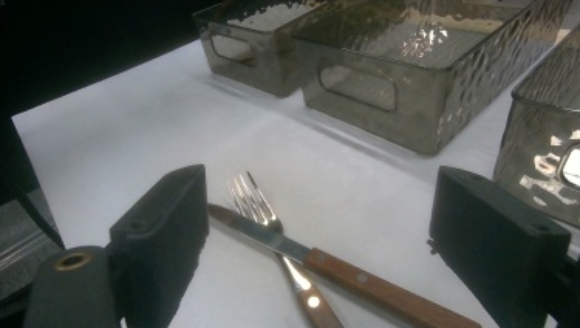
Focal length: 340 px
How far into the scene is the point at column 546, row 87, counting from the camera?
0.231 m, roughly.

How far into the scene is the point at column 84, row 135, counting from the camera?
0.393 m, roughly.

How far into the scene is the point at column 450, row 39, counting from the camera?
0.420 m, roughly.

How far into the scene is the point at column 5, row 215, counting from the camera?
1.385 m, roughly.

How far into the scene is the point at column 47, row 291, counting from the camera?
0.054 m, roughly.

How far into the scene is the point at column 214, row 293, counting from the camera?
0.210 m, roughly.

Determine whether the point at column 489, row 53 is positioned at a distance of less than 0.43 m from the camera. Answer yes or no.
yes

How far is the point at column 5, row 215 located from the point at column 47, row 291?
Somewhere around 1.766 m.

